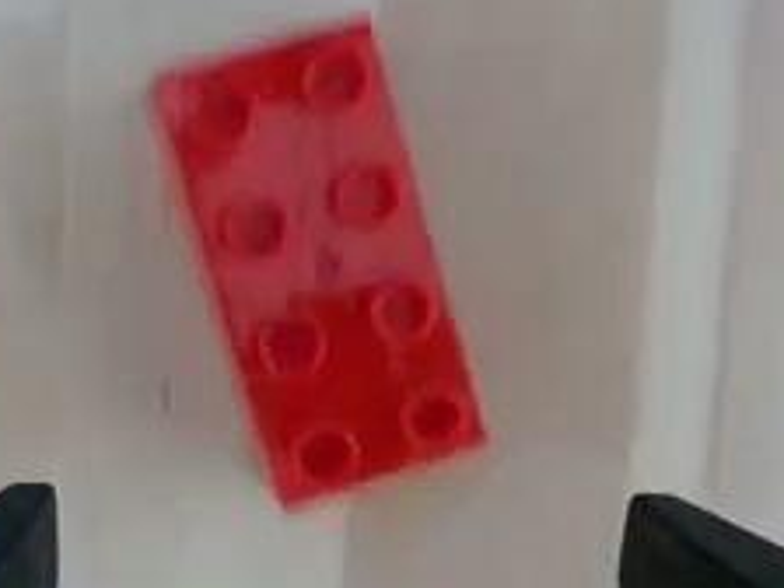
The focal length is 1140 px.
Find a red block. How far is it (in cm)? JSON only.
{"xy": [281, 134], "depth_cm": 15.6}
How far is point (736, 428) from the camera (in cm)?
18.6
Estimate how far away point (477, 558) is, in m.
0.184
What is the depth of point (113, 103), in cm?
16.9
